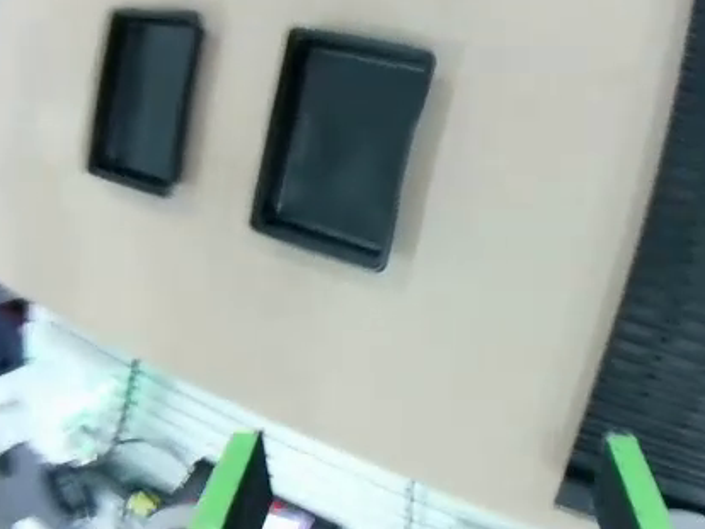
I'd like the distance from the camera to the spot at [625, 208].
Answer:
0.440 m
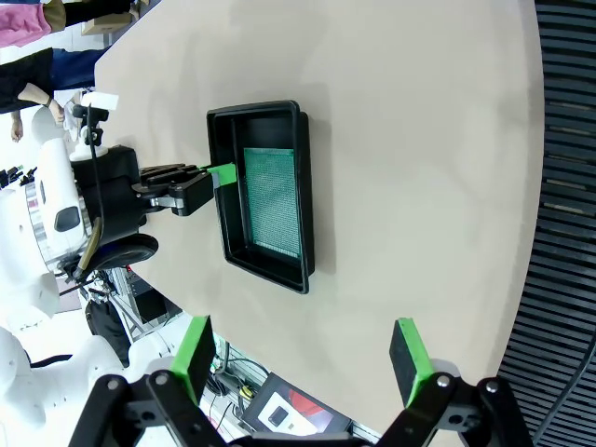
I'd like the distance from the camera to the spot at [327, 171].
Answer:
0.303 m
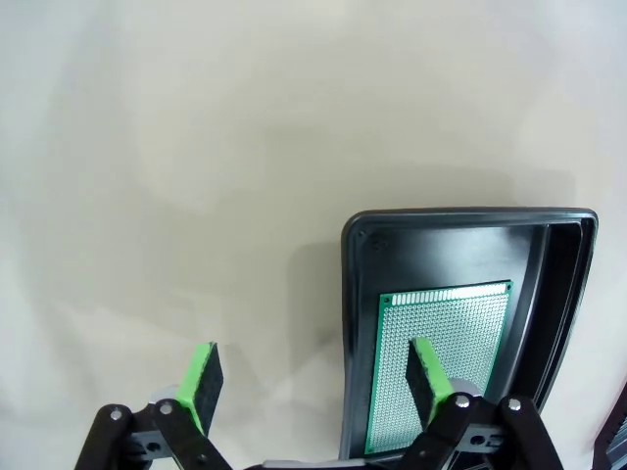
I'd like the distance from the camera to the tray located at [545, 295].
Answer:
0.174 m
